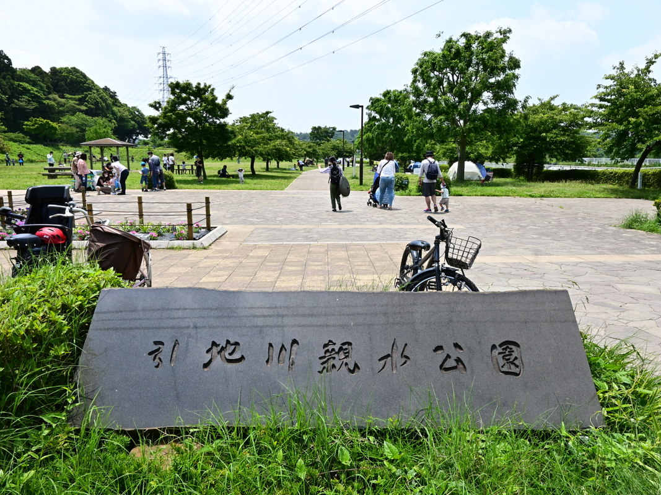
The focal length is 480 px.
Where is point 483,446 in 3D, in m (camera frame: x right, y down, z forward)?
(0.78, 1.02, 2.42)

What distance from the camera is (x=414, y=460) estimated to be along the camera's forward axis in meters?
2.43

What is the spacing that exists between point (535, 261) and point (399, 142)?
4433 cm

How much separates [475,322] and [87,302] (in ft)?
7.83

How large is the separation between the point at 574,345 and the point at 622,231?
9.91m

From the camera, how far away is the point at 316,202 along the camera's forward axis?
18.4 meters

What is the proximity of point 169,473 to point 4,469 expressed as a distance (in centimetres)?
77

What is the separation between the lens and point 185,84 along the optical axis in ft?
90.3

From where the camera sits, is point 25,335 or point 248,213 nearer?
point 25,335

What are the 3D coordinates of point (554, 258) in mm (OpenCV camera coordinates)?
(3760, 181, 7934)

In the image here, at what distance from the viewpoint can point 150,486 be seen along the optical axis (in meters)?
2.25

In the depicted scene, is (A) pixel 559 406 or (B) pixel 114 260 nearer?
(A) pixel 559 406

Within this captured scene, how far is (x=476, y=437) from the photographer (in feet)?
8.11

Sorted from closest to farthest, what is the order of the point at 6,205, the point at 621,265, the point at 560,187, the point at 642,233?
1. the point at 621,265
2. the point at 642,233
3. the point at 6,205
4. the point at 560,187

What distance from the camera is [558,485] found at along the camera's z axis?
7.31ft

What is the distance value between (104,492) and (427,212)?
532 inches

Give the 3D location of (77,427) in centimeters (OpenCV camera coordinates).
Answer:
(-134, 96, 257)

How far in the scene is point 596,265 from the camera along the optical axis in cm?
740

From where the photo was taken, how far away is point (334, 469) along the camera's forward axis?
2.39m

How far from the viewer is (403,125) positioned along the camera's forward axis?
156 ft

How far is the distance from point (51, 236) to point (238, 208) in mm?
11356

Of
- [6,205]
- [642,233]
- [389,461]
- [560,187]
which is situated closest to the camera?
[389,461]

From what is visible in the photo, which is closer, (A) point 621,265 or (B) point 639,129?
(A) point 621,265
